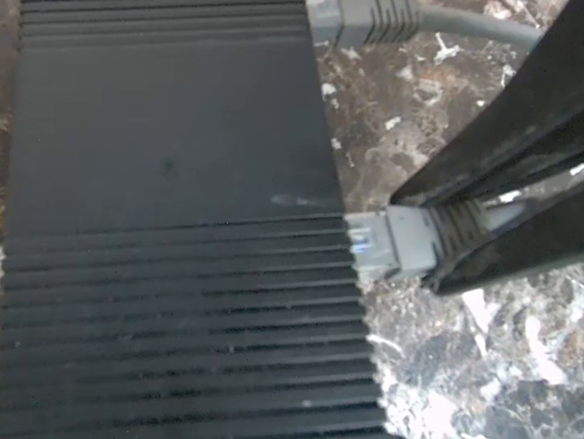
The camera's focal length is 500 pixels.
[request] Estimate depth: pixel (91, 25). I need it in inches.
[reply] Maybe 3.9 in.
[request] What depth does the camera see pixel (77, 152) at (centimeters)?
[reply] The depth is 9.1 cm.
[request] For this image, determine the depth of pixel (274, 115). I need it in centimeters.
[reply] 10.4 cm or so.
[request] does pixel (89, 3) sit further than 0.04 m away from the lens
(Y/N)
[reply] Y
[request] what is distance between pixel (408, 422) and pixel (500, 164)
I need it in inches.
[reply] 3.0 in
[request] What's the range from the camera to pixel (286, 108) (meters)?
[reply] 0.105 m from the camera.
